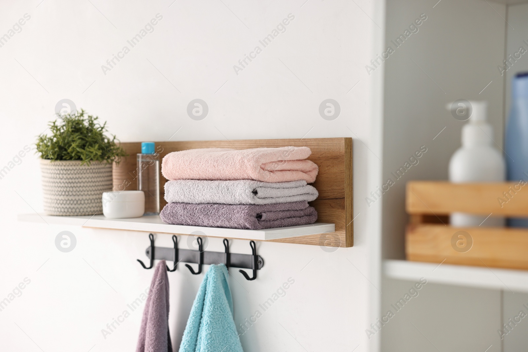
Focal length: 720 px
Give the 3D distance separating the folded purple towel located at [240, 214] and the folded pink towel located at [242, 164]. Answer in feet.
About 0.3 feet.

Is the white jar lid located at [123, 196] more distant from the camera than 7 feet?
No.

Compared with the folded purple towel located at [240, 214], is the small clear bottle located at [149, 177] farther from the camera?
Yes.

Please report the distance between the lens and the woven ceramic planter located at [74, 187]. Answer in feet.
About 4.6 feet.

